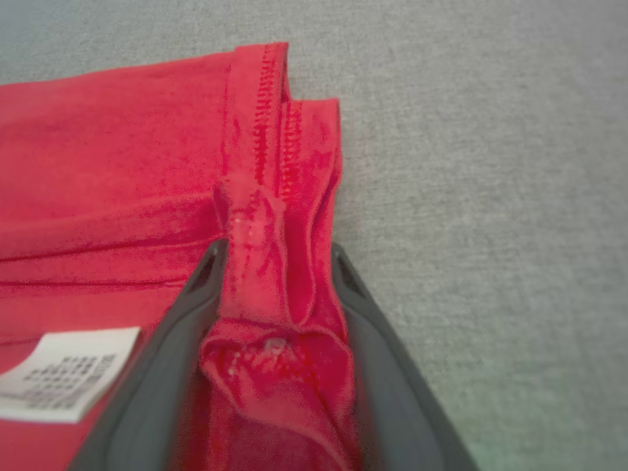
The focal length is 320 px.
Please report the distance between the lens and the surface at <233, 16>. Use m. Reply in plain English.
The surface at <233, 16> has a depth from the camera of 0.132 m.
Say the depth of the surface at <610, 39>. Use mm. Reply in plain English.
The z-distance from the camera to the surface at <610, 39> is 123 mm.
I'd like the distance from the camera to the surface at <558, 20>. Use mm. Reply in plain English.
The surface at <558, 20> lies at roughly 128 mm from the camera.
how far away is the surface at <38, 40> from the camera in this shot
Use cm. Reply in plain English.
Seen from the camera, the surface at <38, 40> lies at a depth of 13.6 cm.
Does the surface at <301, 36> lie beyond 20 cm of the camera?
no
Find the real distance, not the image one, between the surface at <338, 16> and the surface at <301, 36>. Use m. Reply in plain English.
The surface at <301, 36> lies at a distance from the surface at <338, 16> of about 0.017 m.
